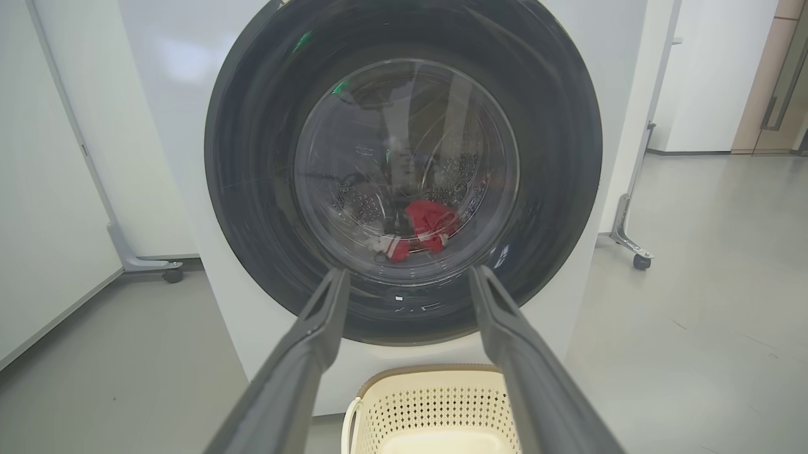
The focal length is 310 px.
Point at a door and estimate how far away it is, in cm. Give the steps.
Location: (252, 189)
Edges: (206, 173), (600, 173)
Size in pixels = 600 - 206 = 394 px
Actual size ~ 44.3 cm
Distance from the camera = focal length * actual size / size in pixels = 310 * 44.3 / 394 = 34.9 cm
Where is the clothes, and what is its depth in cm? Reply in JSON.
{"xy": [429, 221], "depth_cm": 49.2}
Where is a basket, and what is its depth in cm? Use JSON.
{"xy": [436, 404], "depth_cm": 50.0}
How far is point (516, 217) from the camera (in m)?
0.41
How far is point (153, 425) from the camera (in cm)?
53.3
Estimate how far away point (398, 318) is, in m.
0.42
